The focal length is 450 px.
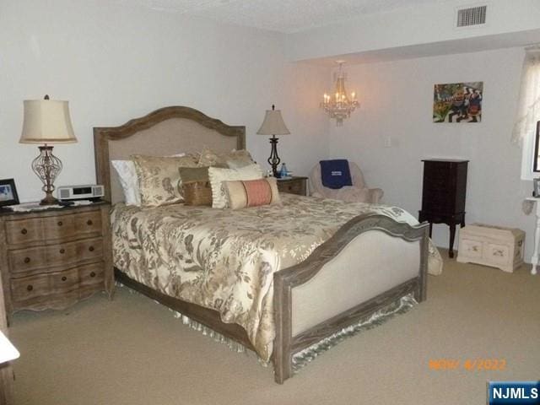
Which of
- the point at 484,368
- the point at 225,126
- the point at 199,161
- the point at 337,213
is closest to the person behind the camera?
the point at 484,368

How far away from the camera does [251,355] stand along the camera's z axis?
9.31 feet

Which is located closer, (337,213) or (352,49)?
(337,213)

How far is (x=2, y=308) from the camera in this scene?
183 cm

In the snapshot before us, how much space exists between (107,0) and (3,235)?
7.30 ft

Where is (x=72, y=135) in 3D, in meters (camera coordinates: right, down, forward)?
(-1.50, -0.51, 3.46)

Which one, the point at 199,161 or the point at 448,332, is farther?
the point at 199,161

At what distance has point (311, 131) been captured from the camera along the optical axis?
6.04 metres

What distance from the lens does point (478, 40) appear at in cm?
416

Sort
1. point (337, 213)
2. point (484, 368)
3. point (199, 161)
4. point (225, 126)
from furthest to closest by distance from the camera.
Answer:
point (225, 126), point (199, 161), point (337, 213), point (484, 368)

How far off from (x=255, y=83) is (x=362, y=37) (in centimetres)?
130

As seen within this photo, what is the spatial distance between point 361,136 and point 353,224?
3.34 meters

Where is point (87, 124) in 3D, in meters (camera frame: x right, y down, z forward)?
(-1.61, -0.69, 4.01)

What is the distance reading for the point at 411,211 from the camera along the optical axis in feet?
18.4

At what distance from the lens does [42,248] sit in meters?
3.33

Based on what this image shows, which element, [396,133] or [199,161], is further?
[396,133]

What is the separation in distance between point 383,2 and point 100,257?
3.37 m

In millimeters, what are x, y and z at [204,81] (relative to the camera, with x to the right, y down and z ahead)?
(-689, -1276, 4789)

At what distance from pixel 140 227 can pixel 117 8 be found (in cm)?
206

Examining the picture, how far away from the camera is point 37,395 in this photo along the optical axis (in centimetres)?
241

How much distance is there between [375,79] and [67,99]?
3629 mm

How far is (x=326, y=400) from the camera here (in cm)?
237

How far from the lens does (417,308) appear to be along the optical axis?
3.57 m
